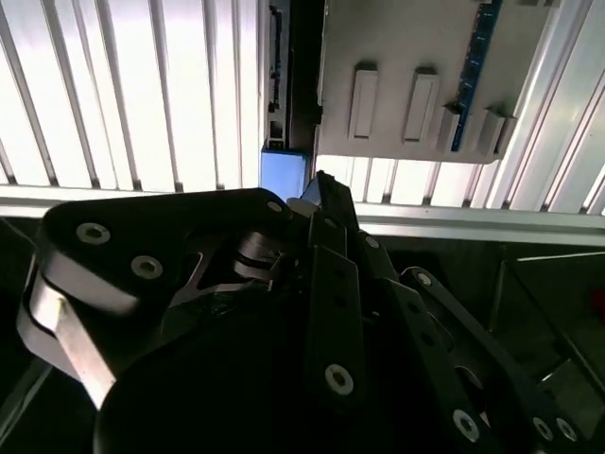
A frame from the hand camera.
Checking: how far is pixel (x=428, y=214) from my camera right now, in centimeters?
Pixel (x=428, y=214) lies at roughly 36.9 centimeters from the camera.
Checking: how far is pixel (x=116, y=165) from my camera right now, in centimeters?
Pixel (x=116, y=165) lies at roughly 34.4 centimeters from the camera.
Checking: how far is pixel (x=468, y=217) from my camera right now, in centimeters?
Pixel (x=468, y=217) lies at roughly 37.2 centimeters from the camera.
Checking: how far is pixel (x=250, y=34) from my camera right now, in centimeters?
Pixel (x=250, y=34) lies at roughly 28.5 centimeters from the camera.
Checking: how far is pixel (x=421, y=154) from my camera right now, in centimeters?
Pixel (x=421, y=154) lies at roughly 32.6 centimeters from the camera.
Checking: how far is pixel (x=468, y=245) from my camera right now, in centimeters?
Pixel (x=468, y=245) lies at roughly 135.1 centimeters from the camera.
